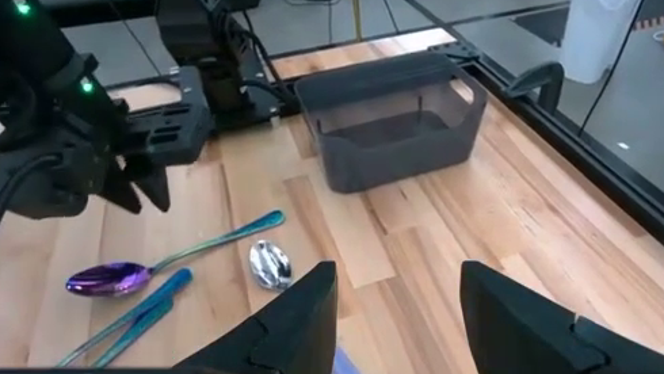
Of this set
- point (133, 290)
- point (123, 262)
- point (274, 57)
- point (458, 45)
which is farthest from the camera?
point (274, 57)

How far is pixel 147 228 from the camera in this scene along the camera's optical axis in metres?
0.482

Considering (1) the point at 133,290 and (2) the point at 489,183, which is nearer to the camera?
(1) the point at 133,290

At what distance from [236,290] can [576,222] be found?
1.121ft

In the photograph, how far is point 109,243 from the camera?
0.472m

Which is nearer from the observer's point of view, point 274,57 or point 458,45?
point 458,45

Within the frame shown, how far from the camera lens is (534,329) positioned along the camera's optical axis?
0.069 meters

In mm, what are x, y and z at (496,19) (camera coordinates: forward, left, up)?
(2808, -1071, 1083)

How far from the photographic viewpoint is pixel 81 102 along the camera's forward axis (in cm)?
31.8

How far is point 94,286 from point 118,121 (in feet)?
0.519

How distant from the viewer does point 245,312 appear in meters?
0.391

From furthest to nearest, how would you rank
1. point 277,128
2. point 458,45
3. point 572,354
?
point 458,45 → point 277,128 → point 572,354

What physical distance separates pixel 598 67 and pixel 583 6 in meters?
0.308

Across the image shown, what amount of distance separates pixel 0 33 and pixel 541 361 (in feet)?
1.076

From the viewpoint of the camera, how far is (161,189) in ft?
1.306

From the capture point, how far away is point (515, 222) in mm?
437

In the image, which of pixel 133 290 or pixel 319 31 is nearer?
pixel 133 290

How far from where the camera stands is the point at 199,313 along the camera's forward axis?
1.296 feet

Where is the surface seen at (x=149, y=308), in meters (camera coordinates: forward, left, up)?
(0.400, 0.161, -0.108)

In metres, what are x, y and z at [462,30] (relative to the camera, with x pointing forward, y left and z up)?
(2.727, -0.822, 0.977)

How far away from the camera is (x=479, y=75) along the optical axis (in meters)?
0.652

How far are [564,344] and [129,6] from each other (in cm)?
103.1

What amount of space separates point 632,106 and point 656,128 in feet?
0.611
